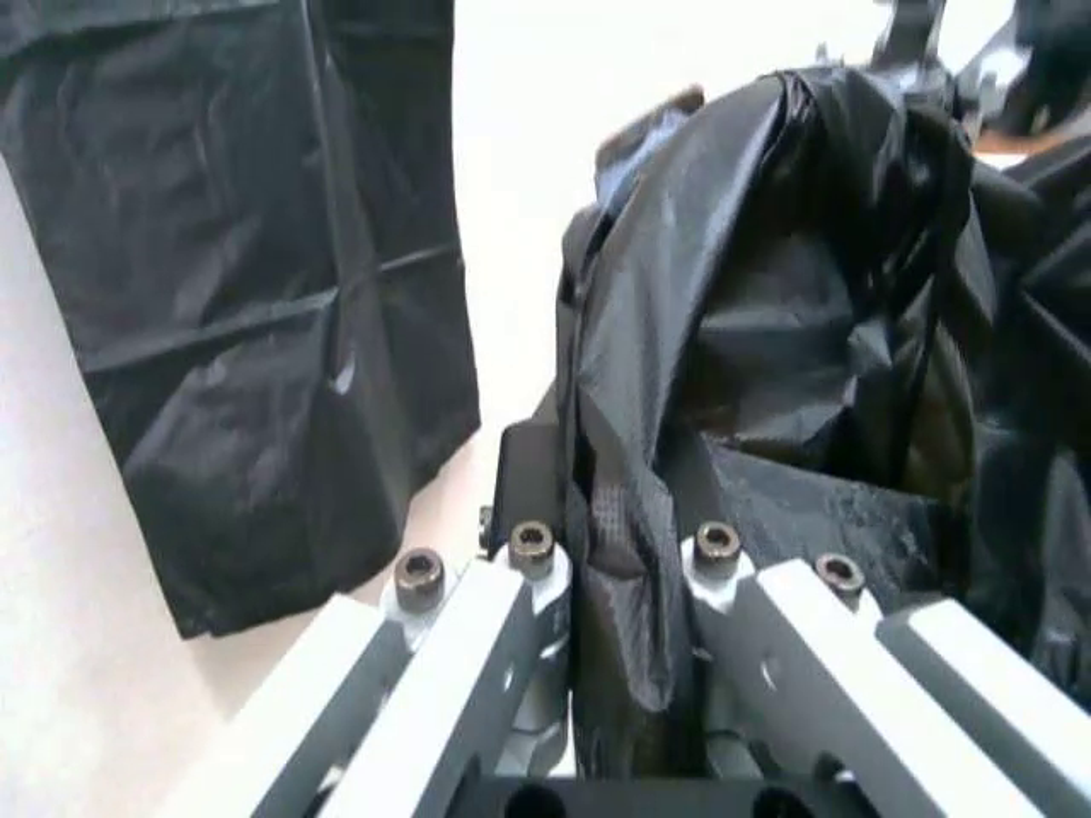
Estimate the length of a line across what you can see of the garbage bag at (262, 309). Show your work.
Actual size ≈ 26.3 cm
Edge pixels: (66, 322), (464, 296)
Apparent size = sqrt((464 - 66)^2 + (322 - 296)^2) = 399 px
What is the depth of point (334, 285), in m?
0.320
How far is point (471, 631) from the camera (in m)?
0.073
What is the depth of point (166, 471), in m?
0.297
